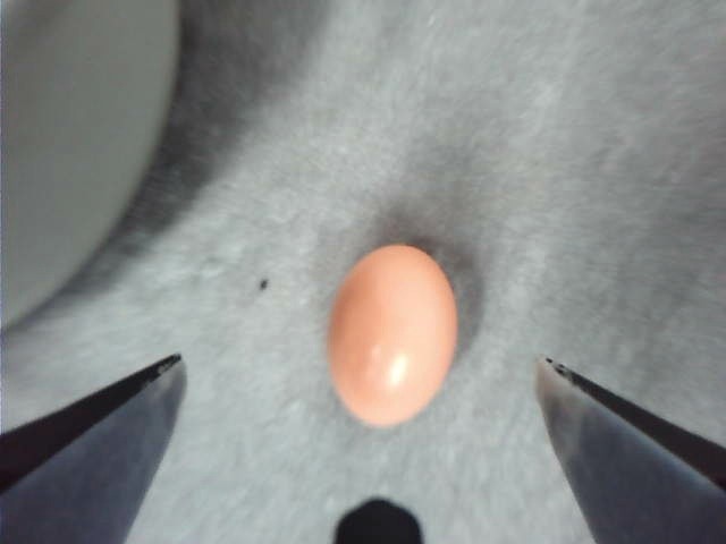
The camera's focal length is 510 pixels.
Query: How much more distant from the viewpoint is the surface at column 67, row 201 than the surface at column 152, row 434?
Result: By about 48 mm.
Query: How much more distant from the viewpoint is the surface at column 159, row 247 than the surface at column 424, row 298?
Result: By about 46 mm.
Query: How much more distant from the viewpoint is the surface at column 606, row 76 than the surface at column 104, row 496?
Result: By about 97 mm.
